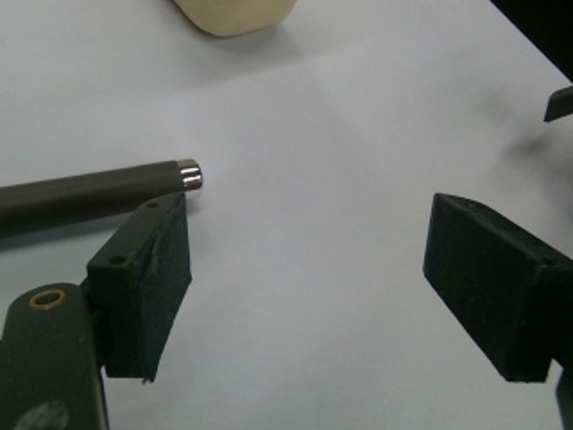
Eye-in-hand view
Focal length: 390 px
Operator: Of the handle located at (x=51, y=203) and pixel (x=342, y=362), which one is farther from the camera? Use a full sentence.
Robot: When pixel (x=342, y=362) and the handle located at (x=51, y=203) are compared by camera distance, the farther is pixel (x=342, y=362).
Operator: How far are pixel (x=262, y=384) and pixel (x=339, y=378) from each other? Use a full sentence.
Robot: Going straight from pixel (x=262, y=384) to pixel (x=339, y=378) covers 3.9 centimetres.
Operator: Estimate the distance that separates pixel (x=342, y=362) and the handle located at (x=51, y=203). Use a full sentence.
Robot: The distance separating pixel (x=342, y=362) and the handle located at (x=51, y=203) is roughly 14.5 centimetres.
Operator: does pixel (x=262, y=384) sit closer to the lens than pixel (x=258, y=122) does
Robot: yes
